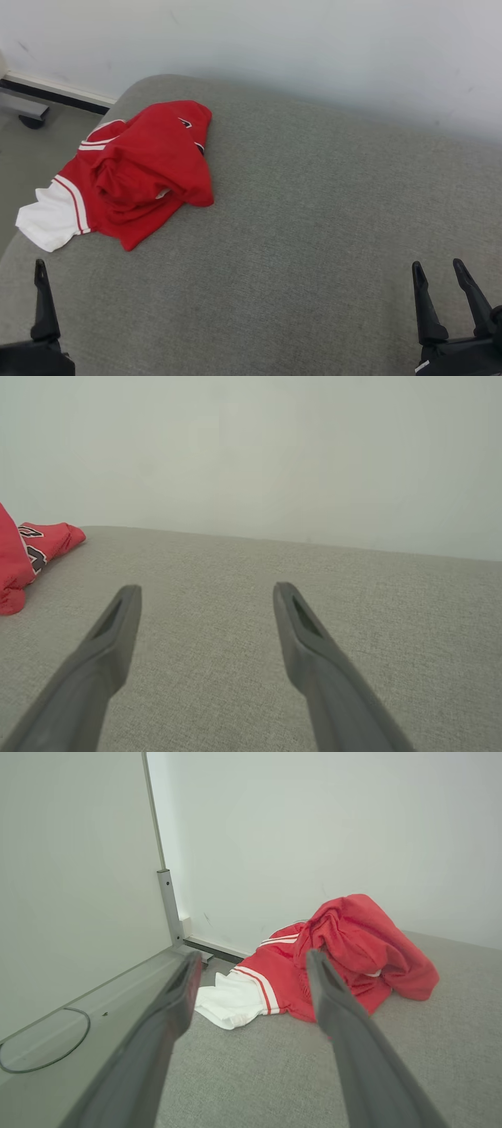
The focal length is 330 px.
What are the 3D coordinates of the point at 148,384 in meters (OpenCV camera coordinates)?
(-0.177, -0.311, 0.552)

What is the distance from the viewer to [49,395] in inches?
25.41

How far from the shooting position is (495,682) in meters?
0.216

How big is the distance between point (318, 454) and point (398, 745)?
0.487 m

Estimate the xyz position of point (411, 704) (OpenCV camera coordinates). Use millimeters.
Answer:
(95, 84, 207)

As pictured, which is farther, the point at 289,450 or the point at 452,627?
the point at 289,450

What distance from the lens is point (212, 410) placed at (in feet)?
1.738

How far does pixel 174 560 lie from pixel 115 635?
316 mm

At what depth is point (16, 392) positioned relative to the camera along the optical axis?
2.216 feet

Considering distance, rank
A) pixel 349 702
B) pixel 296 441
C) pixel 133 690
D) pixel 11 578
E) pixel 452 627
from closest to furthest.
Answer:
1. pixel 349 702
2. pixel 133 690
3. pixel 452 627
4. pixel 11 578
5. pixel 296 441

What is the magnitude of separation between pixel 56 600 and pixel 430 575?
0.379 meters

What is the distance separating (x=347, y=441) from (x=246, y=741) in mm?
421

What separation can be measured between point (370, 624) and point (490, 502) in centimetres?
31.0

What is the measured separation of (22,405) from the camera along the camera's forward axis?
687 mm

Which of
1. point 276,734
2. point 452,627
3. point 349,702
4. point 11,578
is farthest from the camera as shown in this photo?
point 11,578

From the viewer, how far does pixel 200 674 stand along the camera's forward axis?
236mm

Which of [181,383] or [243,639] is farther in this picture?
[181,383]

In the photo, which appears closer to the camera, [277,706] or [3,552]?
[277,706]

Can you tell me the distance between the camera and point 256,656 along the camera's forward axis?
24.6cm

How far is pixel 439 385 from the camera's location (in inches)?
16.17

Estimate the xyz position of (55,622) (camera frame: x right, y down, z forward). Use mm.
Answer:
(-189, 57, 304)

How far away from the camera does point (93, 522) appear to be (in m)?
0.775

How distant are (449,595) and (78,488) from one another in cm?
75.0
